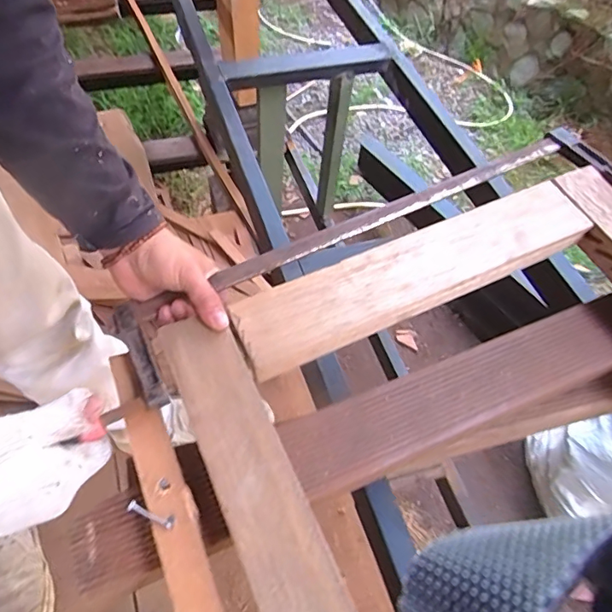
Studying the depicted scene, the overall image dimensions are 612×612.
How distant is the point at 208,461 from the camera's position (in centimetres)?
37.1

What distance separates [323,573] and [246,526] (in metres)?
0.064

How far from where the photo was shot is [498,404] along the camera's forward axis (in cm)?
45.9

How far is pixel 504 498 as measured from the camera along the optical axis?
5.189 feet

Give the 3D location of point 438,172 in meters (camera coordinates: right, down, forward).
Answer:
(0.653, -0.658, 2.435)

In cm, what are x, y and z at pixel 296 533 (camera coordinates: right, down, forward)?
(-0.7, 16.6, 34.9)

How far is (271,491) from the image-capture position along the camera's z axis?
36.4 cm

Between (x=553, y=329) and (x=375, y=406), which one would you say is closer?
(x=375, y=406)

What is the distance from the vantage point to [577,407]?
0.511m

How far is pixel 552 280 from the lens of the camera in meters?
0.692

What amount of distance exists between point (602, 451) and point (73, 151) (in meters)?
1.344

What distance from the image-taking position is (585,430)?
124.9 cm

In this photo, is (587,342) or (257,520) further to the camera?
(587,342)

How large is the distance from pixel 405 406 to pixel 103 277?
0.770 meters

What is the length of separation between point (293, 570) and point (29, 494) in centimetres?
19.2

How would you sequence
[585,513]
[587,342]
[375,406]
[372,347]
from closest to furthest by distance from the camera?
[375,406] < [587,342] < [372,347] < [585,513]

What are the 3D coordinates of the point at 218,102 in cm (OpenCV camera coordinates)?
(-15.3, -35.5, 85.3)

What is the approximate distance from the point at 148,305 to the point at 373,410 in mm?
234

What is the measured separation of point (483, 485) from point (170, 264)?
5.022ft

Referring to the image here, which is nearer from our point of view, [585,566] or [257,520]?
[257,520]

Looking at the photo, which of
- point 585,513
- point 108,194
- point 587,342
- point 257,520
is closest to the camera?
point 257,520

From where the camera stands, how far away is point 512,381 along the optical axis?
1.548 feet

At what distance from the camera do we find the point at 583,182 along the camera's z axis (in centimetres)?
54.4
